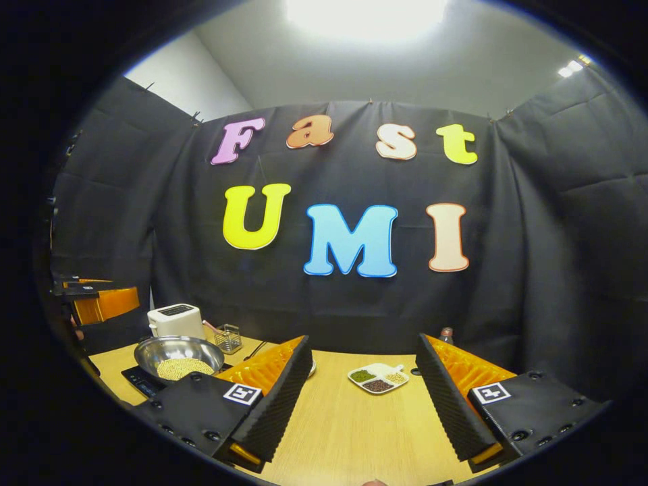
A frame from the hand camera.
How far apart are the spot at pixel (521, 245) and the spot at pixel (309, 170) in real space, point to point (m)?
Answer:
0.96
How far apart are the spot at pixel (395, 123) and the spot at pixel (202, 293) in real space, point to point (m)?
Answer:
1.32
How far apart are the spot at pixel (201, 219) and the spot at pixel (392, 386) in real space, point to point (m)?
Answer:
1.12
